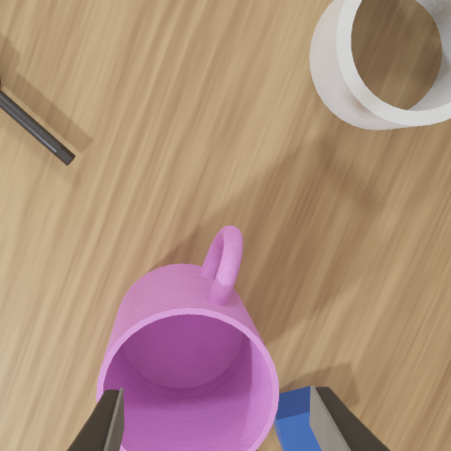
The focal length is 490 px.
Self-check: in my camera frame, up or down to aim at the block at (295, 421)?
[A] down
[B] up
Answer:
A
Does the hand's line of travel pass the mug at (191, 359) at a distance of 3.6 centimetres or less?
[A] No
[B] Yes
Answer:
A
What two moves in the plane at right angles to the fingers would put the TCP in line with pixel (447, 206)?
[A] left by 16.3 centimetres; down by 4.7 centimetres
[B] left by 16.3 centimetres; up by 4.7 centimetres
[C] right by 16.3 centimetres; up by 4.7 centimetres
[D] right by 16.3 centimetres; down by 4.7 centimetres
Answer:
C
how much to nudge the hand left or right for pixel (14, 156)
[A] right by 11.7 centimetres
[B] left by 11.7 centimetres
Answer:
B
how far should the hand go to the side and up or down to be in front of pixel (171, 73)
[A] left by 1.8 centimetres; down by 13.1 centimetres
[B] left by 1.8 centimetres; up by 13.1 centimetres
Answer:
B
